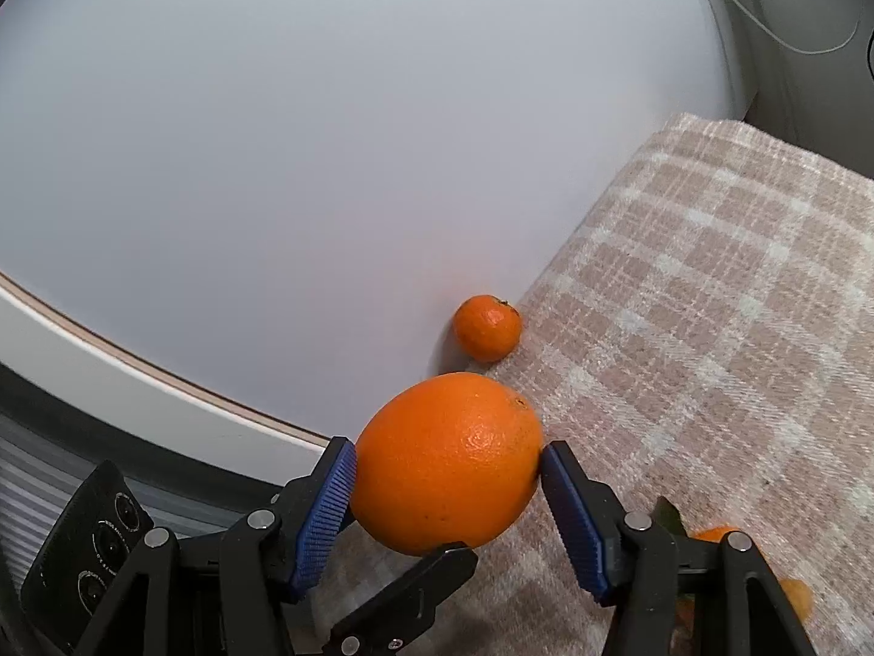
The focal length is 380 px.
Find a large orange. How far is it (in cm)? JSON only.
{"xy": [450, 454], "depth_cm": 10.5}
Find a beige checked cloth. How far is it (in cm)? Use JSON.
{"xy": [723, 347], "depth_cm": 12.4}
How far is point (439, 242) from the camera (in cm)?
19.1
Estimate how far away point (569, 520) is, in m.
0.087
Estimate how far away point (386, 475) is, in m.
0.108
